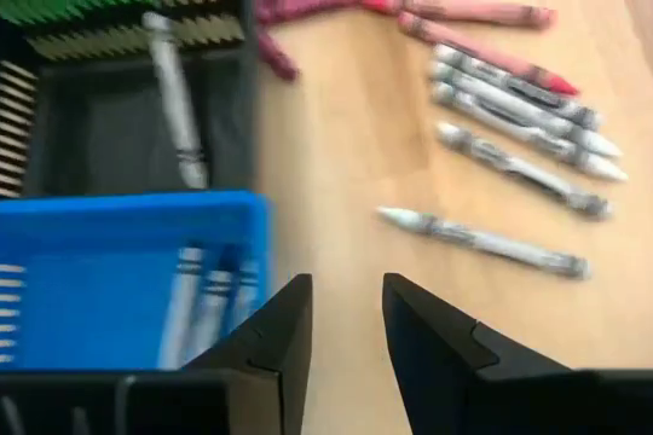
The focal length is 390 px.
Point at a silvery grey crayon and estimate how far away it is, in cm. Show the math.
Pixel: (562, 106)
Edge pixels: (436, 48), (600, 123)
Apparent size = √((600 − 436)² + (123 − 48)²) = 180 px
Real size ≈ 8.2 cm
Depth = focal length × real size ÷ apparent size = 390 × 8.2 ÷ 180 = 17.8 cm
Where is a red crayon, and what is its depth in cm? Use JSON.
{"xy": [420, 28], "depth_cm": 19.7}
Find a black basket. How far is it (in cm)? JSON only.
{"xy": [48, 121], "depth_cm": 21.6}
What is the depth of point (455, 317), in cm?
7.7
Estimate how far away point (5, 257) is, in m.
0.188
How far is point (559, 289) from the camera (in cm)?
16.7
